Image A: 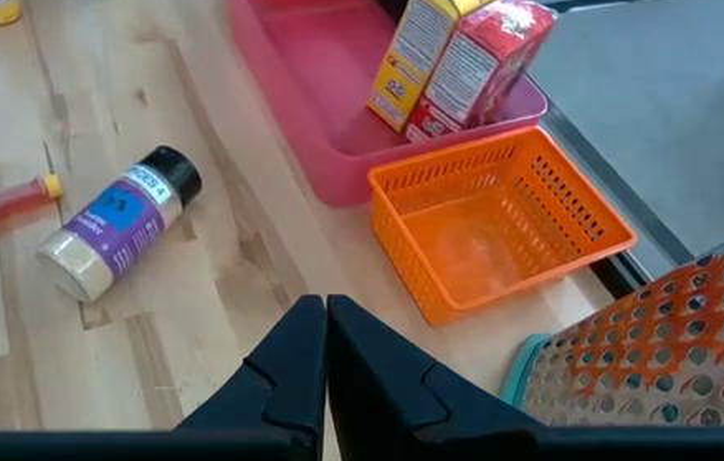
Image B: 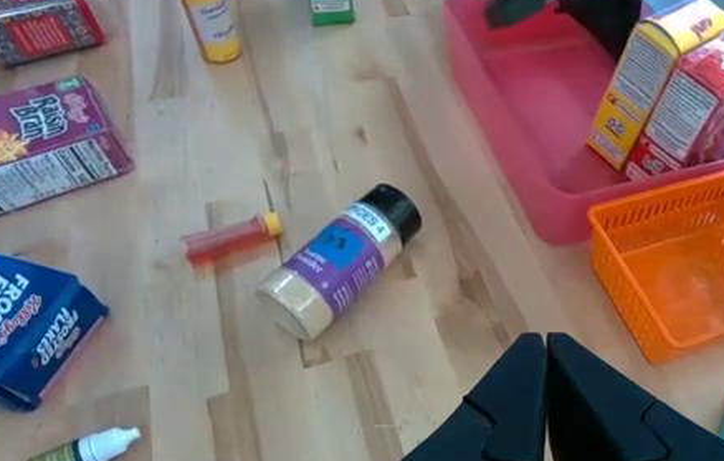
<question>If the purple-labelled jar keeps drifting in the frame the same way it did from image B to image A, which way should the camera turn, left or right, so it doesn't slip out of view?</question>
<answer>left</answer>
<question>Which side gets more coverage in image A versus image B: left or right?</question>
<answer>right</answer>
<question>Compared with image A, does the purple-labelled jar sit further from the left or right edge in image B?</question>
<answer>left</answer>
